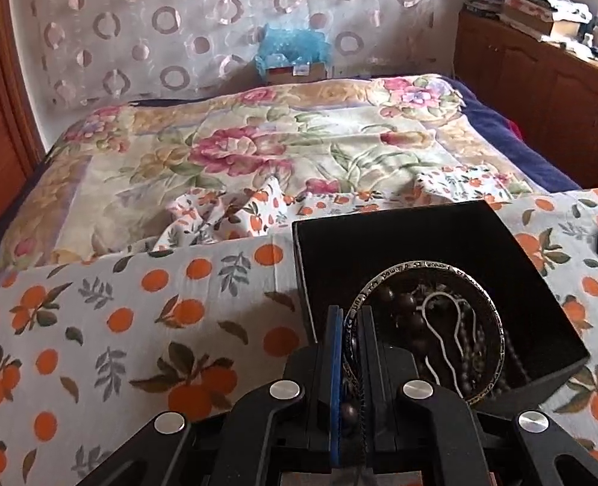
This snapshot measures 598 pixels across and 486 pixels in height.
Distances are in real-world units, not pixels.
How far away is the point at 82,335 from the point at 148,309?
5.5 cm

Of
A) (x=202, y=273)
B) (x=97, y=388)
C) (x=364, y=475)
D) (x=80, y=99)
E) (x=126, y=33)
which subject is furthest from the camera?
(x=80, y=99)

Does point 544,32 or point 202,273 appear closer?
point 202,273

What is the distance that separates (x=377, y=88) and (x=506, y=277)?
1162 millimetres

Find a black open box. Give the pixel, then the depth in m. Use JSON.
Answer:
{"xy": [532, 291], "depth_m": 0.176}

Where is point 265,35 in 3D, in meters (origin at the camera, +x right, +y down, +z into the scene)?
(-0.205, -1.064, 1.706)

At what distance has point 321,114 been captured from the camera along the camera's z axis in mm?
1104

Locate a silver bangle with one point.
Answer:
[492,315]

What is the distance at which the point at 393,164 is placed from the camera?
34.48 inches

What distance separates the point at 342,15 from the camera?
166.7 cm

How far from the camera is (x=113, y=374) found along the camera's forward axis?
20.5 cm

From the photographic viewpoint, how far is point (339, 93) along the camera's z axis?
3.867 feet

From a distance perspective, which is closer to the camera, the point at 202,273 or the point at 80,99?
the point at 202,273

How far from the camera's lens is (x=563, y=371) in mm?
129

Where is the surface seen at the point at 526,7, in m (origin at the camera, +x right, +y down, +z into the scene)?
(0.999, -1.075, 1.191)

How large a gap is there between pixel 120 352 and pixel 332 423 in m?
0.193

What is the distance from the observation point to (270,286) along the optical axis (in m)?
0.252

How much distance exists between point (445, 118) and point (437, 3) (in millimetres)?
1119

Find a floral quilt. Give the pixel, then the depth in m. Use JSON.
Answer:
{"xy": [255, 141], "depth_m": 1.002}

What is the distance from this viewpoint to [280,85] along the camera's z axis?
4.027 ft
